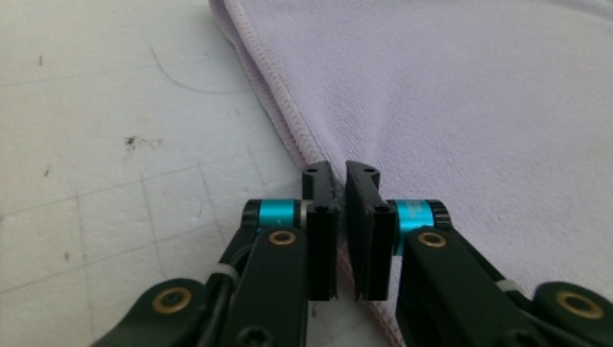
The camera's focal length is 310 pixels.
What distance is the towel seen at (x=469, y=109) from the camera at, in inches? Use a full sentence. From the lens, the towel seen at (x=469, y=109) is about 6.7 in away.
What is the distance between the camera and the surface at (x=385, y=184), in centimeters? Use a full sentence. The range from the camera to the surface at (x=385, y=184) is 11.8 cm.
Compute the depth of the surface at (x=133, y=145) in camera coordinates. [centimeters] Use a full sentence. The z-distance from the camera to the surface at (x=133, y=145) is 11.6 cm.
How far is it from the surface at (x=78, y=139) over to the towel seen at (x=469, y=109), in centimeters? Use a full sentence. Taking depth into account, the surface at (x=78, y=139) and the towel seen at (x=469, y=109) are 18.2 cm apart.
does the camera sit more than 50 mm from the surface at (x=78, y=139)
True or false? True
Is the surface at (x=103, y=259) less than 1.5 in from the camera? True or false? False
